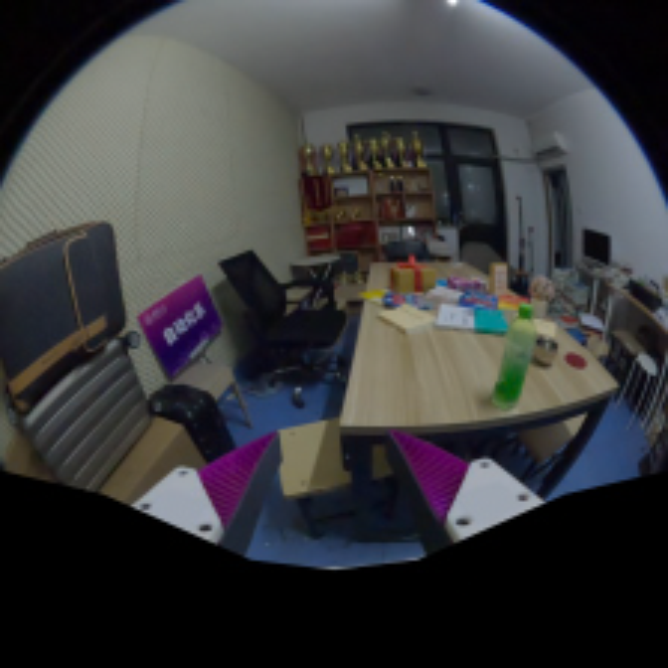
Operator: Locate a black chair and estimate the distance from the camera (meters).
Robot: (x=275, y=305), 1.852 m
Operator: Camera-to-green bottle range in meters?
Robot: Around 0.391 m
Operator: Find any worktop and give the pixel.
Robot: (x=448, y=377)
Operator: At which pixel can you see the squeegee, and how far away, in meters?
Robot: I can't tell, because I don't see any squeegee.
